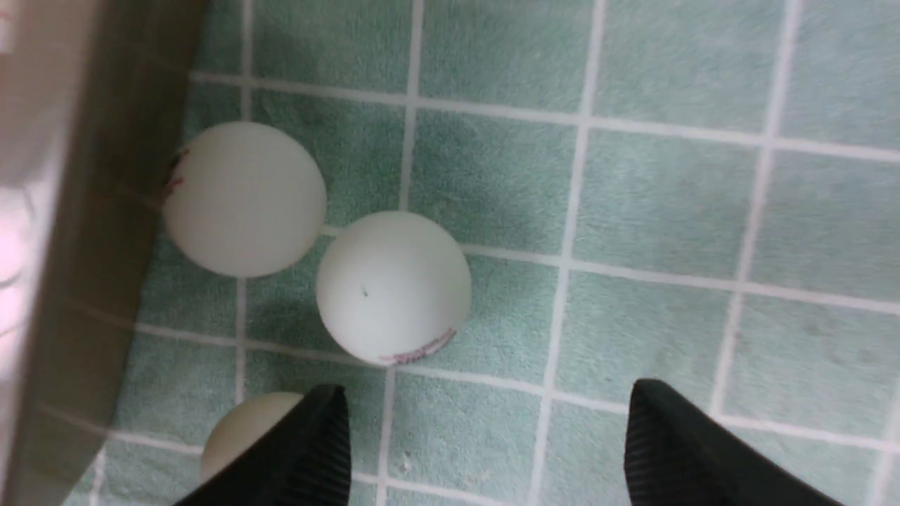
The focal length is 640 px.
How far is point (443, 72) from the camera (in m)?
0.177
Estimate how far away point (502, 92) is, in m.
0.176
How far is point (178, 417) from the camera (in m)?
0.211
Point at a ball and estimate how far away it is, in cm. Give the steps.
Position in the image: (391, 320)
Edge pixels: (365, 217), (421, 357)
Span in pixels = √((421 - 365)² + (357 - 217)²) = 151 px
Physical span ≈ 3.8 cm
Distance from the camera = focal length · physical span / span in pixels = 640 · 3.8 / 151 = 16.1 cm
